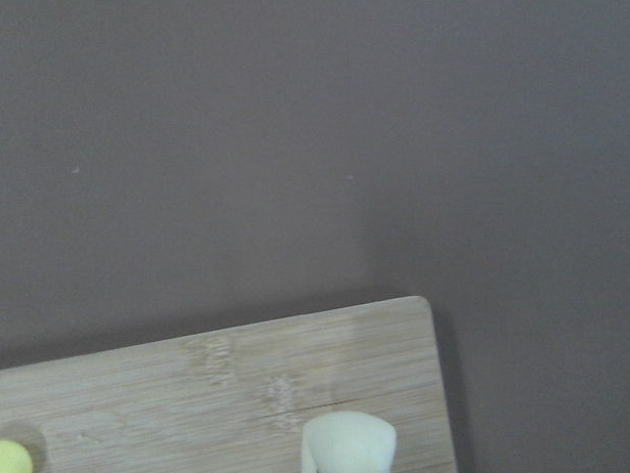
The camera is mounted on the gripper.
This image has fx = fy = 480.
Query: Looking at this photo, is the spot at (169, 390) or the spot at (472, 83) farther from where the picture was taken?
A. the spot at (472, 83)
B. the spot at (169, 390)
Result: A. the spot at (472, 83)
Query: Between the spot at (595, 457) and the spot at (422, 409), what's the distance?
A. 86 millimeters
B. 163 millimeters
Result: A. 86 millimeters
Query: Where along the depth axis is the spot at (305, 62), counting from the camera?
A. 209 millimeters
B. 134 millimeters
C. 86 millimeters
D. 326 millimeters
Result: A. 209 millimeters
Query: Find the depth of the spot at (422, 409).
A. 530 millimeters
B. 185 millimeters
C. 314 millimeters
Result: B. 185 millimeters
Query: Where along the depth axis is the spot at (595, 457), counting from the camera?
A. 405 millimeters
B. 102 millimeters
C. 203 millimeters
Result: C. 203 millimeters
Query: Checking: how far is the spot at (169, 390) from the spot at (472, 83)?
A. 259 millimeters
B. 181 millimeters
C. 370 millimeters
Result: B. 181 millimeters
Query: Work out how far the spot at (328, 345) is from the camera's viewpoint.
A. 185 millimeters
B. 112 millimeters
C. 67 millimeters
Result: A. 185 millimeters
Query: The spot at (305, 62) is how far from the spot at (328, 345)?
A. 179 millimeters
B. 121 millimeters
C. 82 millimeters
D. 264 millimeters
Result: B. 121 millimeters
